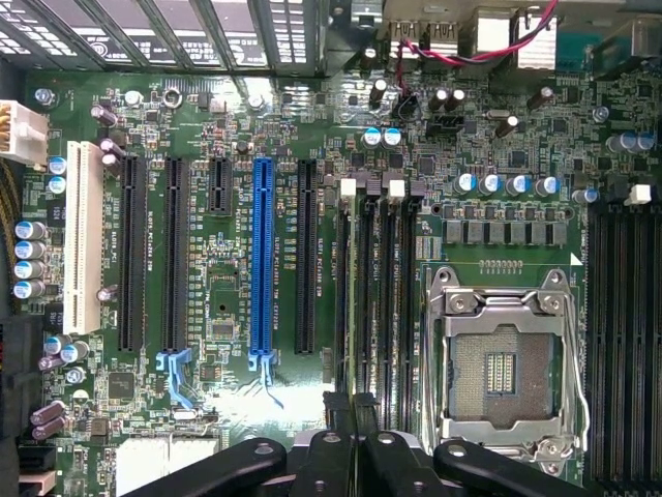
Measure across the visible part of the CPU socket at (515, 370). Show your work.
True size ≈ 7.8 cm
Endpoints: (423, 368), (579, 372)
Apparent size = √((579 - 423)² + (372 - 368)²) = 156 px
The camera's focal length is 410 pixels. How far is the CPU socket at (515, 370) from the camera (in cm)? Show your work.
Depth = focal length · true size / apparent size = 410 · 7.8 / 156 = 20.5 cm
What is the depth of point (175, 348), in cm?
19.0
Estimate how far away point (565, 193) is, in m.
0.201
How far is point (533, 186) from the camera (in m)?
0.200
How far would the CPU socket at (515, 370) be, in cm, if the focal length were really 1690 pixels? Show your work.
Depth = focal length · true size / apparent size = 1690 · 7.8 / 156 = 84.5 cm
